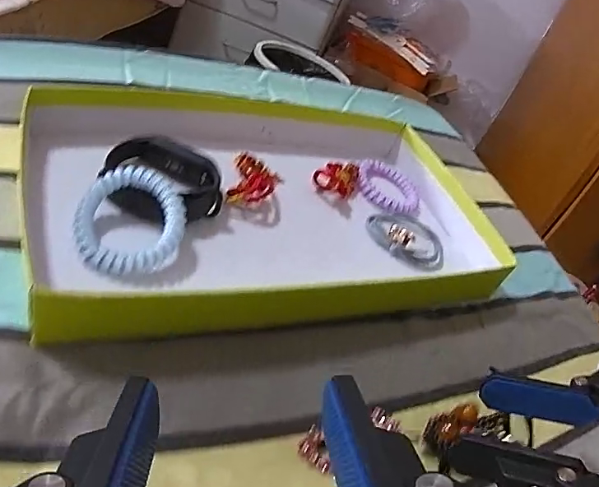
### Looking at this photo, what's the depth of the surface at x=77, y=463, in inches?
3.2 in

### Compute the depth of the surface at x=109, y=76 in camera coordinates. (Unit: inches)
13.1 in

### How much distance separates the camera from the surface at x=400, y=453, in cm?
9.1 cm

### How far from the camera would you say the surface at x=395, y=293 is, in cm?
25.3 cm

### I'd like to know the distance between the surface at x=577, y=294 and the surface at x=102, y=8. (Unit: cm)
98.7 cm

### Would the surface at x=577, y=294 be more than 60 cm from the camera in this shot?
No

